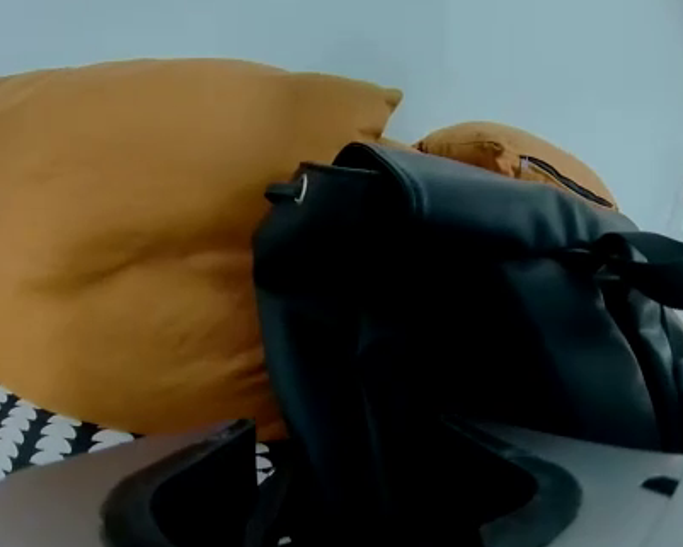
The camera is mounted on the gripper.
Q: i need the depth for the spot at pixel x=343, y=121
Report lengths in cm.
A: 18.7 cm
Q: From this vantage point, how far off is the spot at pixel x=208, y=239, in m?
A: 0.164 m
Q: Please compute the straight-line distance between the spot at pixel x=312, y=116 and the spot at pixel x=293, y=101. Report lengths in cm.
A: 1.7 cm
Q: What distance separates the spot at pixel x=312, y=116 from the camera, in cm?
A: 17.5 cm
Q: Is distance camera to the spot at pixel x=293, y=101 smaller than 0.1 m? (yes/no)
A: no
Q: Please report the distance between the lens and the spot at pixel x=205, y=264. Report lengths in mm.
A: 167 mm
